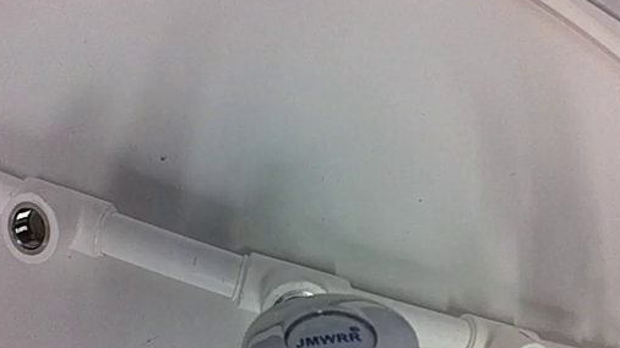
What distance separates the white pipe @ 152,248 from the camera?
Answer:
8.7in
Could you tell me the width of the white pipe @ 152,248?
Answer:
0.9in
